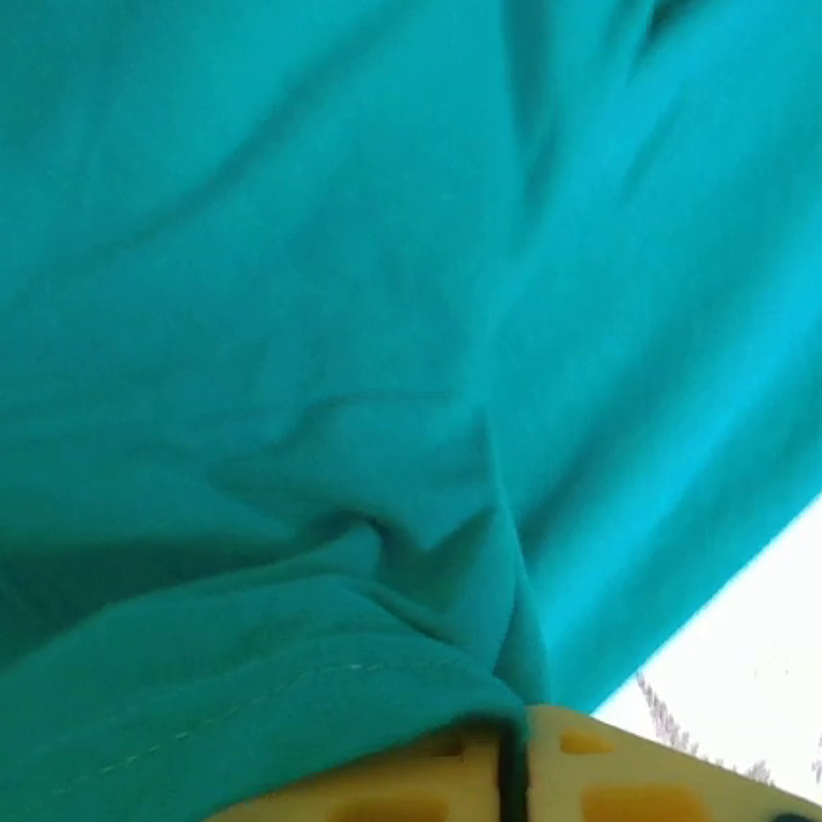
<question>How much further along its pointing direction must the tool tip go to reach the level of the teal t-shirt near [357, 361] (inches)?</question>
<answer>For the fingertips to be even with the teal t-shirt near [357, 361], the arm must advance 2.6 in.</answer>
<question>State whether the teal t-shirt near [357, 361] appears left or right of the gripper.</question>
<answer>Relative to the end effector, the teal t-shirt near [357, 361] falls on the left.</answer>
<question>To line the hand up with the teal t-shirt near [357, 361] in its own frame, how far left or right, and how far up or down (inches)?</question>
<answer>The sideways and vertical offset from the gripper's axis to the teal t-shirt near [357, 361] is 1.1 in to the left and 1.1 in up.</answer>
